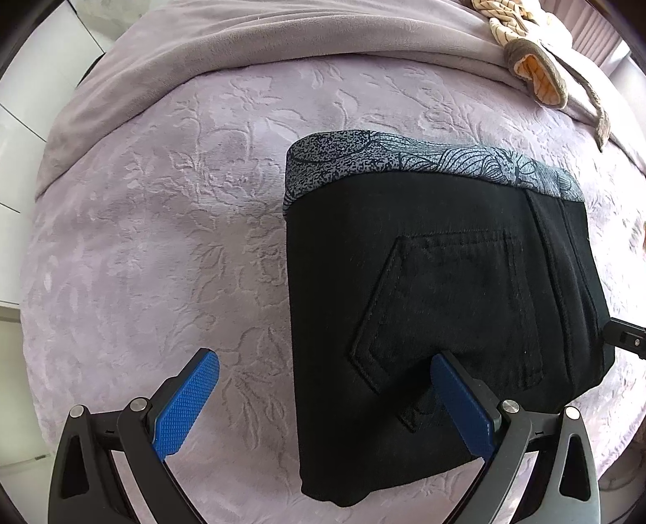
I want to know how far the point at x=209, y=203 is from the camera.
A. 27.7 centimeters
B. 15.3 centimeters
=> B.
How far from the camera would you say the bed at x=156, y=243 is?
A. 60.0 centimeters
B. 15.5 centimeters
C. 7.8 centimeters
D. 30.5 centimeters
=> B.
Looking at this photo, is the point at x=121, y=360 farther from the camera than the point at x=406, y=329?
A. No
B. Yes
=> B.
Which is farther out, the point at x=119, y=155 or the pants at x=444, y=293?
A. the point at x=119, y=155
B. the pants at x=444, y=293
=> A.
